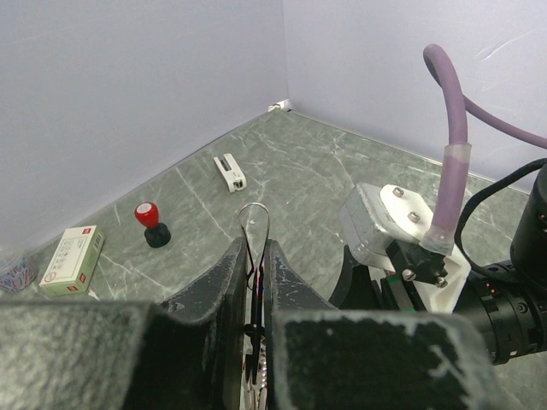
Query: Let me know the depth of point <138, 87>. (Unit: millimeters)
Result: 623 mm from the camera.
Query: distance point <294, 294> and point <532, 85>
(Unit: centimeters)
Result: Roughly 64.7 cm in a straight line.
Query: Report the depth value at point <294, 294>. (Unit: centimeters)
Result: I'd estimate 8.5 cm.
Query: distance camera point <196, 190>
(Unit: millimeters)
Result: 668 mm or so.
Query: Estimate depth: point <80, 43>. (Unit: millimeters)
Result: It's roughly 523 mm from the lens.
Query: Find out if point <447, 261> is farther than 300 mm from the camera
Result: No
